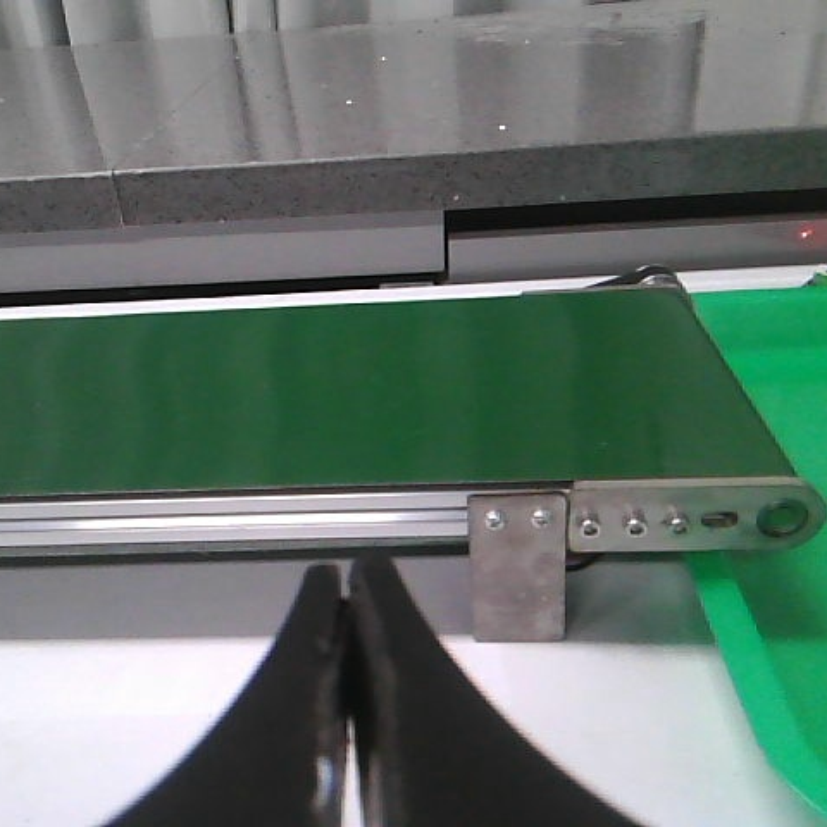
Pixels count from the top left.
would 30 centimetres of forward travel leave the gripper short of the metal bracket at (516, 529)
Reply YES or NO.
NO
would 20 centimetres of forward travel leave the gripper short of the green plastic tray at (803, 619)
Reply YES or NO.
NO
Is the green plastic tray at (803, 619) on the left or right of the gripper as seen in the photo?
Right
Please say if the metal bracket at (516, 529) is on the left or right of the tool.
Right
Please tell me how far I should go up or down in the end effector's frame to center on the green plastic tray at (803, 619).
Down: 11.1 centimetres
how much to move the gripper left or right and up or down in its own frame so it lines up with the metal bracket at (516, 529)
Right: 5.7 centimetres, down: 7.4 centimetres
